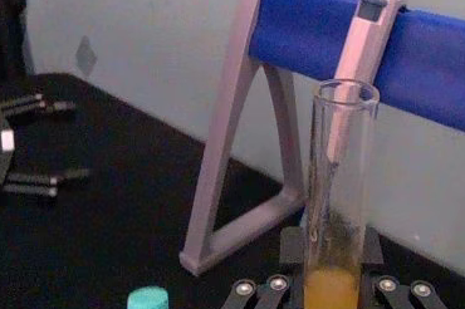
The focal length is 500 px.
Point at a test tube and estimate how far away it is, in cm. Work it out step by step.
Position in the image: (327, 287)
Opposite edges: (307, 209), (364, 212)
Apparent size = √((364 - 307)² + (212 - 209)²) = 57 px
Physical size ≈ 1.5 cm
Depth = focal length · physical size / apparent size = 500 · 1.5 / 57 = 13.2 cm
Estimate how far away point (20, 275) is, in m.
0.432
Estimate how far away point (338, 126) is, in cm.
11.8
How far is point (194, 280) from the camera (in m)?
0.447
